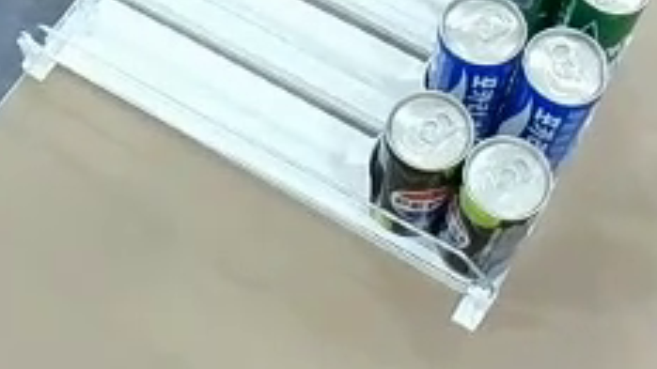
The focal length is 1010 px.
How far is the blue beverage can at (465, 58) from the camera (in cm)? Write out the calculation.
True span ~ 4.9 cm
Endpoints: (435, 49), (514, 73)
Span in pixels = sqrt((514 - 435)**2 + (73 - 49)**2) = 83 px
Depth = focal length * true span / span in pixels = 1010 * 4.9 / 83 = 59.6 cm
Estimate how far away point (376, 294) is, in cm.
66.4
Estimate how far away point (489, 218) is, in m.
0.554
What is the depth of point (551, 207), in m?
0.677
